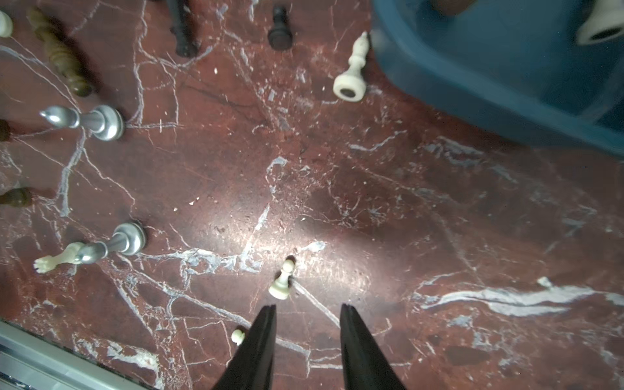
How much further along its pointing direction must the tool tip go to reach the level of the white pawn at (283, 280) (cm)? Roughly is fine. Say it as you would aloud.
five centimetres
Is the gripper more to the left than the white pawn at (283, 280) is?
no
